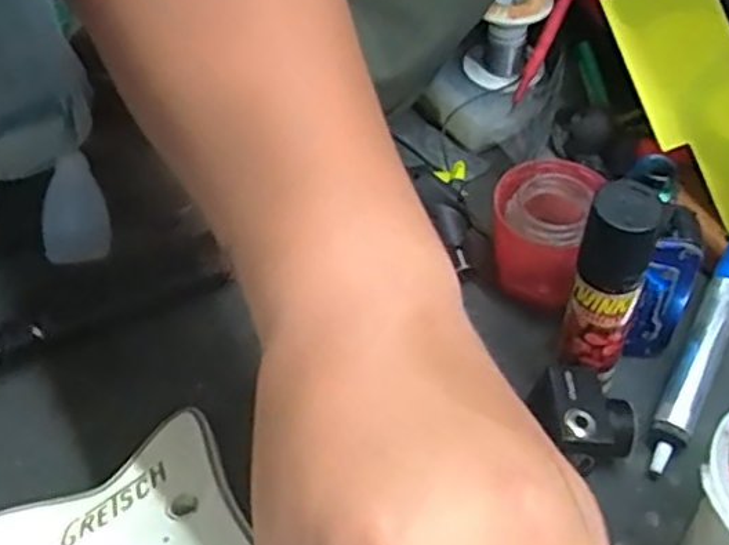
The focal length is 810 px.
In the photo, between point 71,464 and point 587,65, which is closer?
point 71,464

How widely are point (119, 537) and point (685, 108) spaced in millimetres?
342

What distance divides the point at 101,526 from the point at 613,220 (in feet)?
0.744

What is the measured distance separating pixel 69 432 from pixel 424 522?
27.4 centimetres

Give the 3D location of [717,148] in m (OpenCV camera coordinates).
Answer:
(0.196, -0.069, 0.430)

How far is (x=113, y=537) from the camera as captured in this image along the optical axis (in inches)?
12.50

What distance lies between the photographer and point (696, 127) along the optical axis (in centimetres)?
42.7

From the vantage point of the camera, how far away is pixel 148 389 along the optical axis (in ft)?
1.337

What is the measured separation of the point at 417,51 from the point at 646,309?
0.203 metres

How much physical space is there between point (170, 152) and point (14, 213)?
0.218 m

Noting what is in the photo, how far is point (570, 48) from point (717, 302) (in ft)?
0.666

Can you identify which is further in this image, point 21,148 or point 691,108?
point 21,148

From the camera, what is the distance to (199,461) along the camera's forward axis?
0.338 meters

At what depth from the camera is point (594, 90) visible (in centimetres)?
50.6

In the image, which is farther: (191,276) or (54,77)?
(54,77)

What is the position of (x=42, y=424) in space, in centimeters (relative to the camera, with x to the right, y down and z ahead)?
(-15.2, 7.1, 40.6)

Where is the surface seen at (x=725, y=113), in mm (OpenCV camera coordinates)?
(198, -87, 423)

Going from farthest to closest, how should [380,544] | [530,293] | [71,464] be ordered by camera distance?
1. [530,293]
2. [71,464]
3. [380,544]

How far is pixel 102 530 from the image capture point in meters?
0.320

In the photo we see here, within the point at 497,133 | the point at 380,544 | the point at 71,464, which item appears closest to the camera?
the point at 380,544

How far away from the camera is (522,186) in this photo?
1.415ft

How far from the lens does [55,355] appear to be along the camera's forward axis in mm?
423

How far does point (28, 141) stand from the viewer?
52.1 cm
